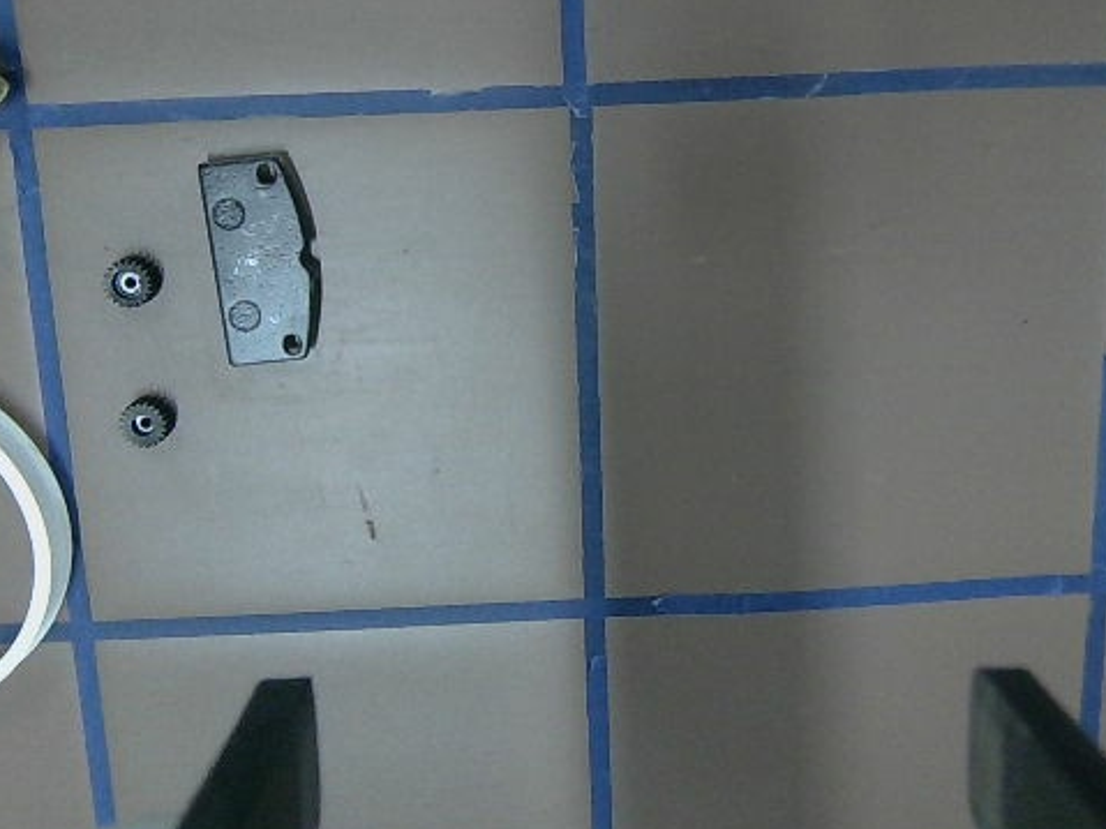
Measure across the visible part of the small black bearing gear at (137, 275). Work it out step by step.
Actual size ≈ 2.5 cm
Edges: (113, 300), (154, 259)
Apparent size = √((154 − 113)² + (300 − 259)²) = 58 px
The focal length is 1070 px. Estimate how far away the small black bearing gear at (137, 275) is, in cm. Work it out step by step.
Distance = focal length × actual size ÷ apparent size = 1070 × 2.5 ÷ 58 = 46.1 cm
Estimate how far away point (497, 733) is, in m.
0.519
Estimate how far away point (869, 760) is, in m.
0.525
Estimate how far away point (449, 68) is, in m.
0.457
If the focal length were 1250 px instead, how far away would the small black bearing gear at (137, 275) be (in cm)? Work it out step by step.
Distance = focal length × actual size ÷ apparent size = 1250 × 2.5 ÷ 58 = 53.9 cm
